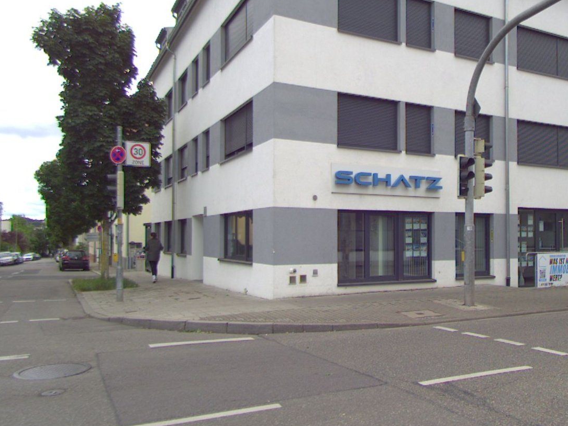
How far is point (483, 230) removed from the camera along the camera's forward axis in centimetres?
1445

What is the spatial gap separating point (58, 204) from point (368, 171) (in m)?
44.3

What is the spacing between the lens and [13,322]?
9717 millimetres

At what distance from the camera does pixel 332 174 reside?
12.4 metres

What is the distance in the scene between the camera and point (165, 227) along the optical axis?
24.1 metres

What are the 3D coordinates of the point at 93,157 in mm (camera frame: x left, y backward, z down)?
(6210, -17948, -1735)

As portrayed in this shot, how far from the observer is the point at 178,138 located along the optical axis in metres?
20.9

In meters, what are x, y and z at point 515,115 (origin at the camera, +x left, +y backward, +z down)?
(-6.97, -14.90, -2.83)

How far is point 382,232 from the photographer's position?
13.3 meters

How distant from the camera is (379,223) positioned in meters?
13.4

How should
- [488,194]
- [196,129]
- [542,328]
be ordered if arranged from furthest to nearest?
[196,129]
[488,194]
[542,328]

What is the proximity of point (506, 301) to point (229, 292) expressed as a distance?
6.41m

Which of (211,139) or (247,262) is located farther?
(211,139)

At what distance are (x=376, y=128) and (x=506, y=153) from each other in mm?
4511

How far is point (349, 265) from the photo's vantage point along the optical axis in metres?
14.5

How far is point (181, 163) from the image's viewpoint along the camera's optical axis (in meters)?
21.5

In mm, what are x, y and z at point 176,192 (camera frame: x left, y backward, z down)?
(4215, -21197, -756)

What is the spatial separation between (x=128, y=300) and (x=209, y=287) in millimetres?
2633

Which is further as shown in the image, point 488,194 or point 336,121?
point 488,194

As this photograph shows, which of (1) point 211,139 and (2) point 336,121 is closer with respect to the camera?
(2) point 336,121

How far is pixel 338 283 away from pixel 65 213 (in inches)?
1638

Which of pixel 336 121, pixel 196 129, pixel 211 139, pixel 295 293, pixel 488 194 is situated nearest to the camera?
pixel 295 293

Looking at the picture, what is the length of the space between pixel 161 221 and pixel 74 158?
608cm
